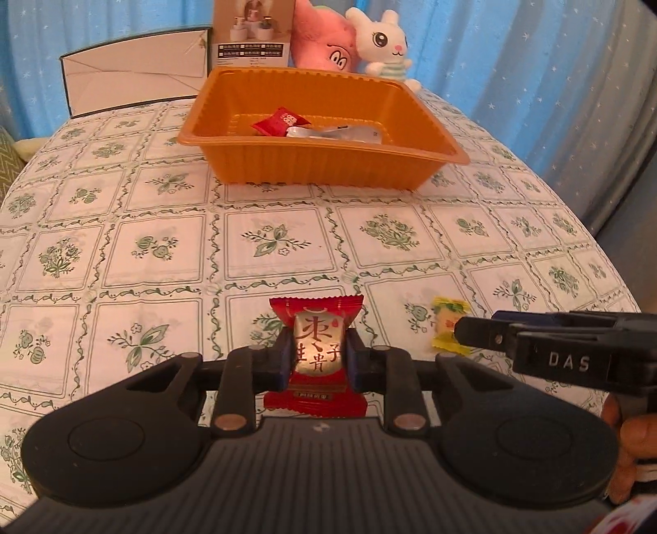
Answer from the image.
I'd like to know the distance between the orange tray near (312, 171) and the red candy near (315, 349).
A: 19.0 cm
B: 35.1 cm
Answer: A: 19.0 cm
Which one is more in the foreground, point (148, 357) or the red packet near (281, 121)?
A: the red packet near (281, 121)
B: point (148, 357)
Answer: B: point (148, 357)
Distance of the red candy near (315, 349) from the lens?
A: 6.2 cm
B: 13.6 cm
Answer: B: 13.6 cm
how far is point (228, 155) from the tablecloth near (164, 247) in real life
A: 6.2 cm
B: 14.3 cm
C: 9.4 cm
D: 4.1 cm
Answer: C: 9.4 cm
